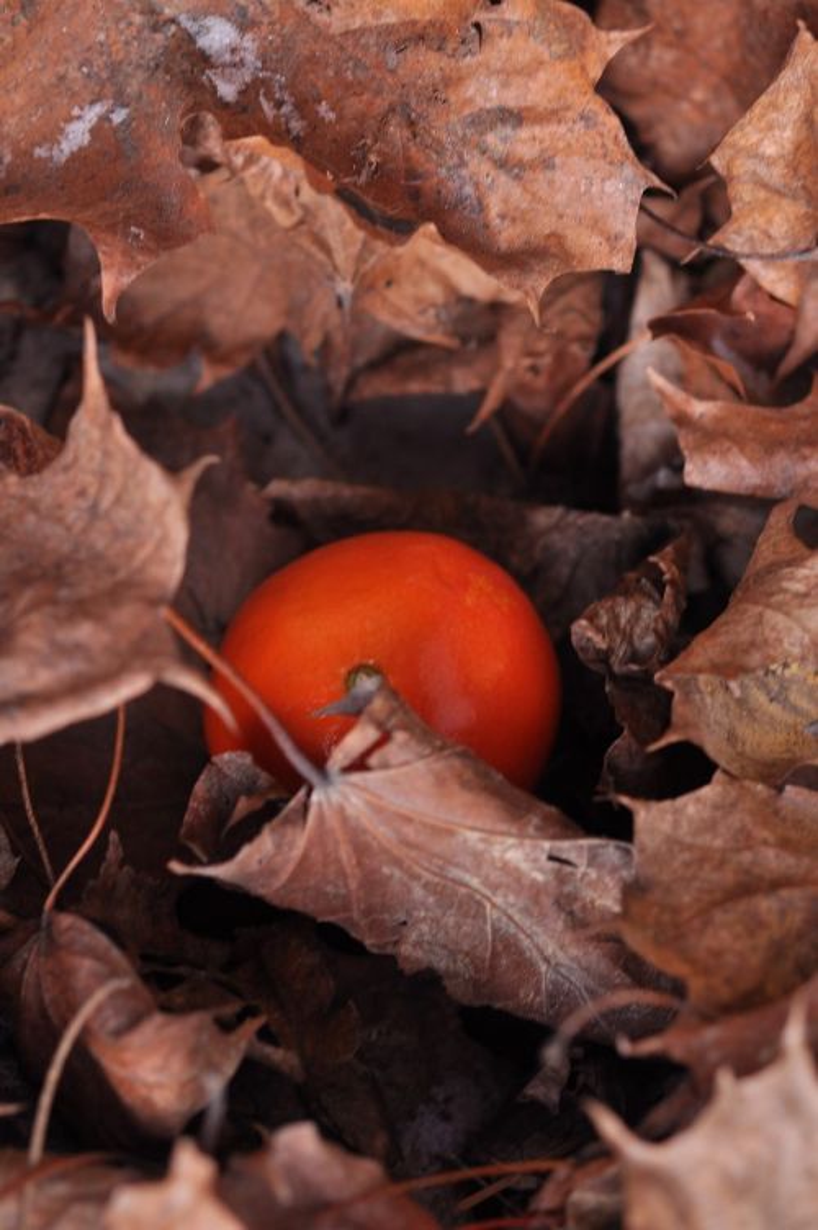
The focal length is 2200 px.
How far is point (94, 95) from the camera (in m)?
0.418
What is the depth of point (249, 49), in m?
0.422
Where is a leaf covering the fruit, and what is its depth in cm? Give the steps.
Position in the image: (445, 870)
Endpoints: (295, 799), (642, 972)
Apparent size = √((642 - 295)² + (972 - 799)²) = 388 px
True size ≈ 6.7 cm
Distance from the camera = focal length · true size / apparent size = 2200 · 6.7 / 388 = 38.0 cm
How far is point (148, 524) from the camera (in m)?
0.356
